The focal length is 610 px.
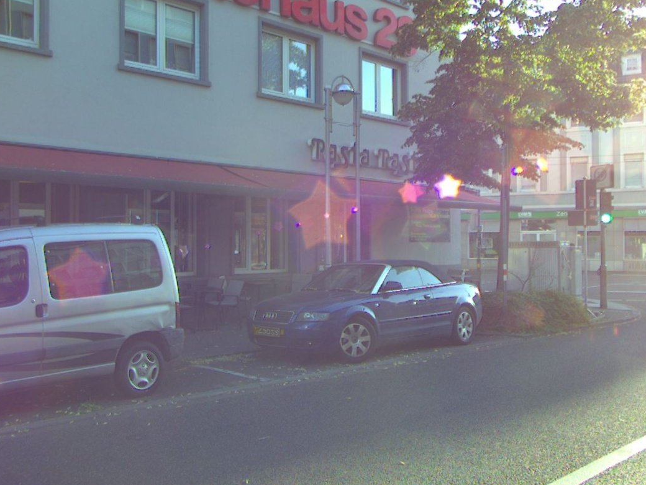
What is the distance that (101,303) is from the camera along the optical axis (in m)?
5.84

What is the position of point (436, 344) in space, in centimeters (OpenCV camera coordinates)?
(172, 150, 977)

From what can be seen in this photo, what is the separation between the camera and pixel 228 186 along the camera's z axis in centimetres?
1030

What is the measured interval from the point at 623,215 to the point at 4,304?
41410mm

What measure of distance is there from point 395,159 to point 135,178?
933 centimetres

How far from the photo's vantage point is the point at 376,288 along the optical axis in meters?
9.02

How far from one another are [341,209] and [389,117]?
9.49 ft

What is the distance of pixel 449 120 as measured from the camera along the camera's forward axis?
44.3 feet

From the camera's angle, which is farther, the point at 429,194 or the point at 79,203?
the point at 429,194

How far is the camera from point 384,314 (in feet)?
29.4

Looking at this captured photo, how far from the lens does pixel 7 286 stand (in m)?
5.32

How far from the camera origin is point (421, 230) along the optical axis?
17.8m

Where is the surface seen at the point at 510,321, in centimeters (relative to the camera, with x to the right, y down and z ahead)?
(338, 138, 1183)

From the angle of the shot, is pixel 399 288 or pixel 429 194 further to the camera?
pixel 429 194

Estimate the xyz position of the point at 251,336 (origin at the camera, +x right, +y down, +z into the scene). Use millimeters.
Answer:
(-990, 1241, 8379)

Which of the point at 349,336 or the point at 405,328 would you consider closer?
the point at 349,336

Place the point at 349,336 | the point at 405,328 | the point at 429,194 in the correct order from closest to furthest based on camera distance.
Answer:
the point at 349,336 < the point at 405,328 < the point at 429,194

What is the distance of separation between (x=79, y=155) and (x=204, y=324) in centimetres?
359

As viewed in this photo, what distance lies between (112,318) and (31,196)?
10158mm

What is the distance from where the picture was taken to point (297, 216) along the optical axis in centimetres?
1410

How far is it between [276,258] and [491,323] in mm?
4889

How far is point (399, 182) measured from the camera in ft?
52.6

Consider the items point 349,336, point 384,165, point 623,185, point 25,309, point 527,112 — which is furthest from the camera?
point 623,185
